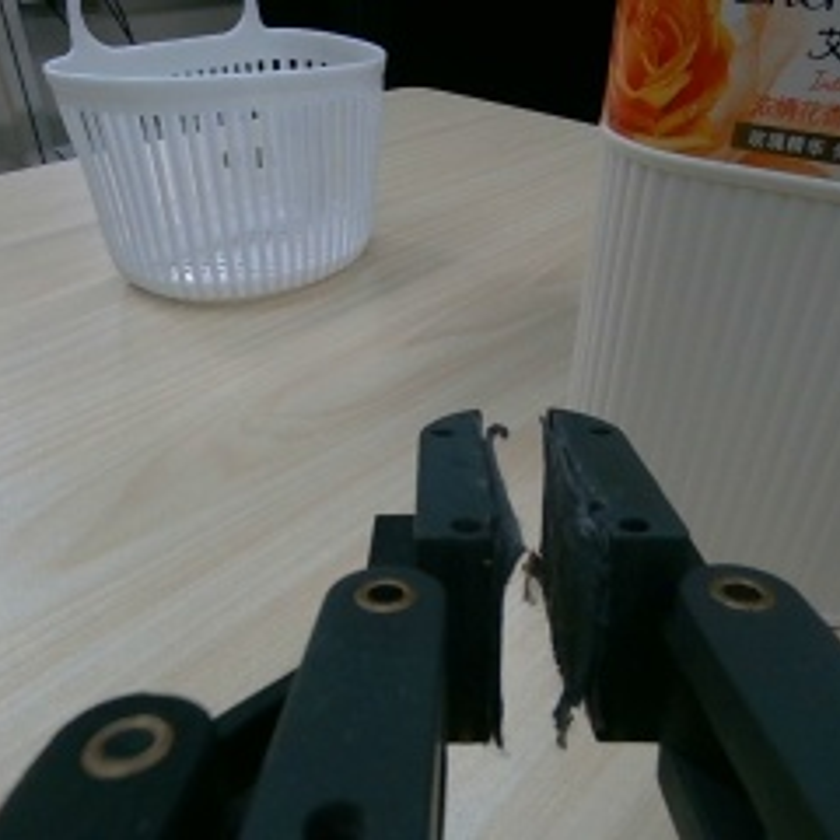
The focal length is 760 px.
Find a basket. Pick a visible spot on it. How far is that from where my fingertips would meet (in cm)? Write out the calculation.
Where the fingertips would meet: at (519, 470), depth: about 11.4 cm
Basket: at (225, 124), depth: about 29.1 cm
Forward = object depth - fingertip depth = 29.1 - 11.4 = 17.7 cm
Right of the fingertips: about -9.8 cm
Down from the fingertips: about -12.2 cm
Distance = sqrt(forward^2 + right^2 + down^2) = sqrt(17.7^2 + (-9.8)^2 + (-12.2)^2) = 23.6 cm
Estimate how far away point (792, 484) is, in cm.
19.1
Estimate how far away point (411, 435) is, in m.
0.266
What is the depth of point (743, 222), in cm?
16.2
